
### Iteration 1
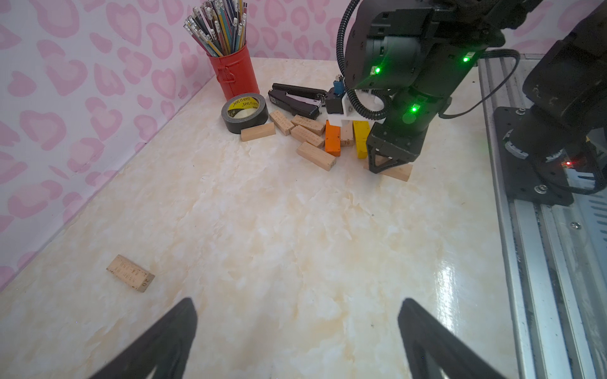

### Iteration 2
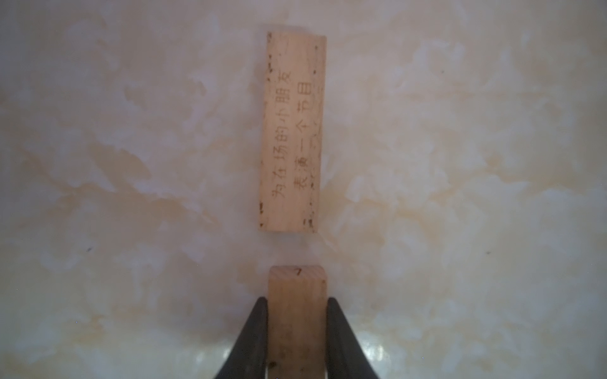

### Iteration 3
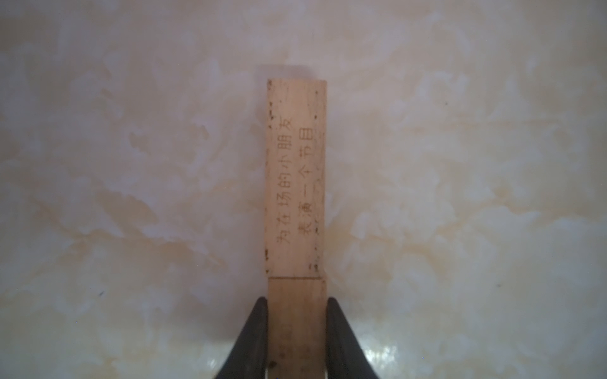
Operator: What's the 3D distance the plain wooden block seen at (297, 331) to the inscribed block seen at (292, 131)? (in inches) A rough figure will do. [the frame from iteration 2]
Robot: 3 inches.
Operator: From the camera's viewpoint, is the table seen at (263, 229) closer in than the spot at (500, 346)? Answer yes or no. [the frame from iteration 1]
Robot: No.
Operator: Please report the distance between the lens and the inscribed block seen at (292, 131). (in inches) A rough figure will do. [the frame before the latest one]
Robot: 3 inches.
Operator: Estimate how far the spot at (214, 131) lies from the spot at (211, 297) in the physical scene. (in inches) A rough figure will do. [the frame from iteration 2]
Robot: 3 inches.
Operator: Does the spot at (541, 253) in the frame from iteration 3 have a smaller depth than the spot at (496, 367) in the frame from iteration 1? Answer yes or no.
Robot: Yes.
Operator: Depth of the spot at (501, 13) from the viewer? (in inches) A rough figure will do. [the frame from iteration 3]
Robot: 4 inches.
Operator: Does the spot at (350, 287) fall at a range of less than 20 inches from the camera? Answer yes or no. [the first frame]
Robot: Yes.
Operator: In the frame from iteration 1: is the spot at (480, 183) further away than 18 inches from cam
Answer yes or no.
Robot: No.
